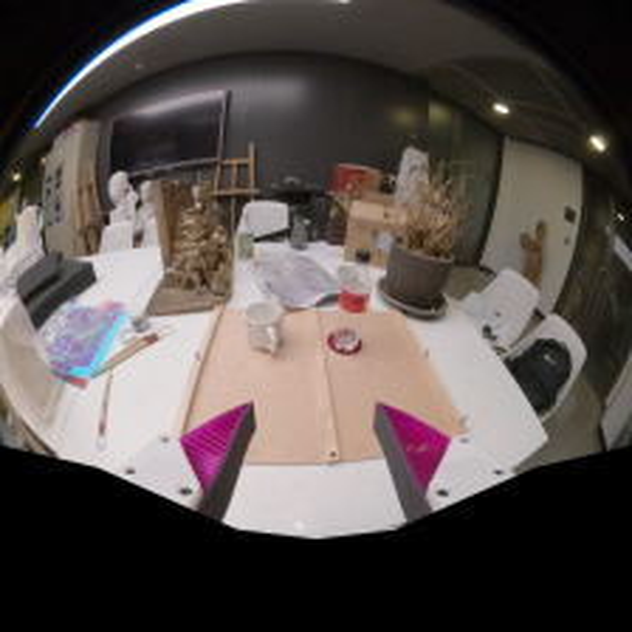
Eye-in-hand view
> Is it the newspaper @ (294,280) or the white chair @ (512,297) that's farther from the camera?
The white chair
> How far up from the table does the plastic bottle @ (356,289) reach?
230 mm
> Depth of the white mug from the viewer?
591 mm
